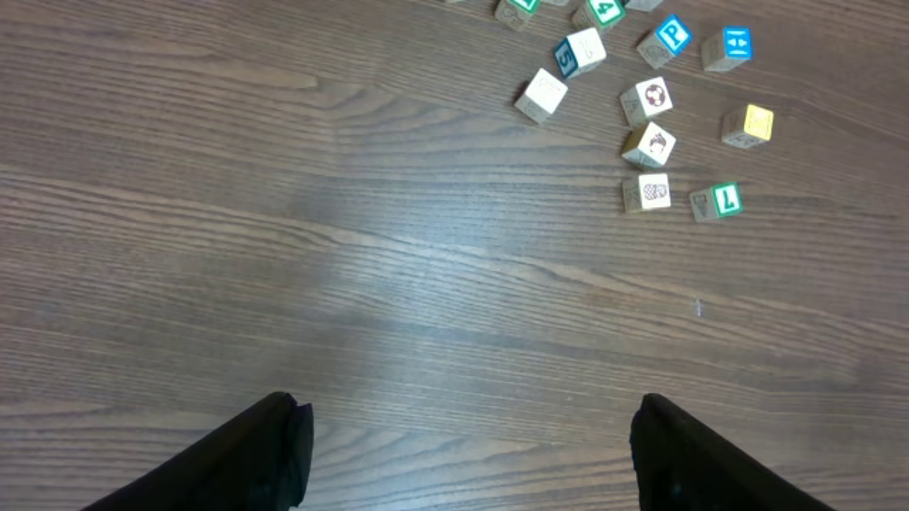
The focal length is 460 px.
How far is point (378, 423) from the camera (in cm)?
38.3
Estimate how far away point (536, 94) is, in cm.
39.5
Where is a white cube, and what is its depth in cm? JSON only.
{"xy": [544, 92], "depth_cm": 39.6}
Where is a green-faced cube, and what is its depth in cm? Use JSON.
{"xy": [715, 200], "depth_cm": 42.8}
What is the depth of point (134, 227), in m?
0.352
